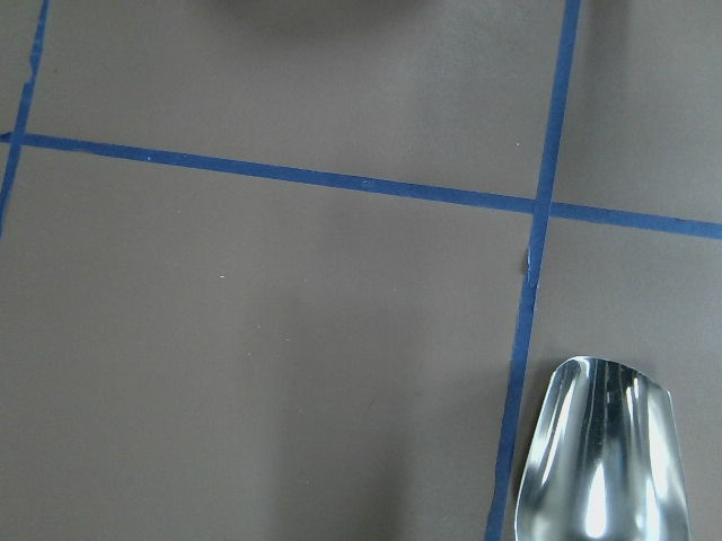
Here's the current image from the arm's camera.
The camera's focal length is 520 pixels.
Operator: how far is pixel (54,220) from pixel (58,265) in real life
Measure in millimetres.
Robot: 35 mm
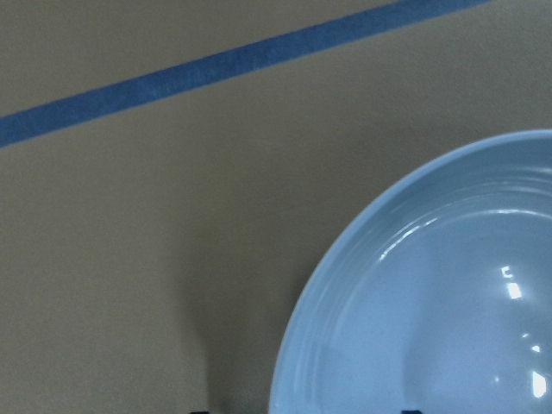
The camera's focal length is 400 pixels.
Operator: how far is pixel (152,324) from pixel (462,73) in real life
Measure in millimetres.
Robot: 156 mm
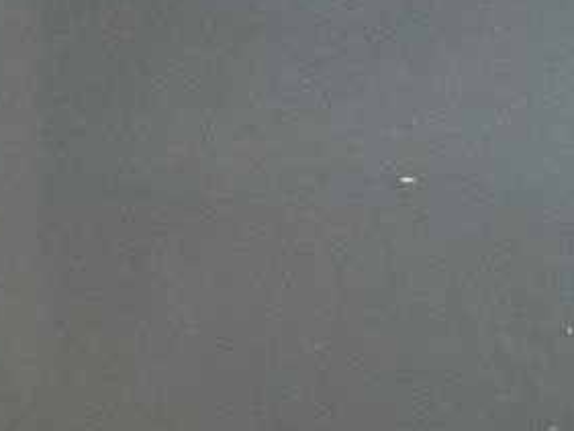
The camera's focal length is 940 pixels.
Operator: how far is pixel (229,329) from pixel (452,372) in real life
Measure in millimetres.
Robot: 47 mm
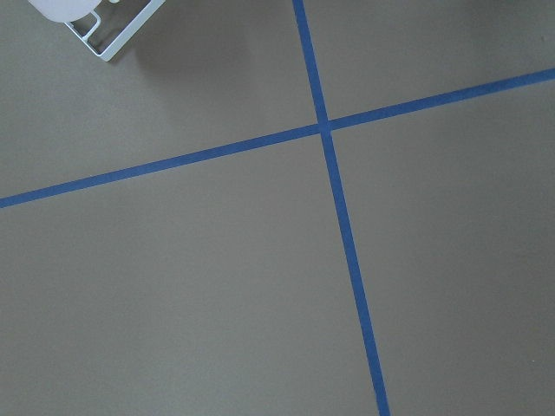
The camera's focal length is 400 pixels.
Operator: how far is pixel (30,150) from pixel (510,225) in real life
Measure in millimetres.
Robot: 474 mm
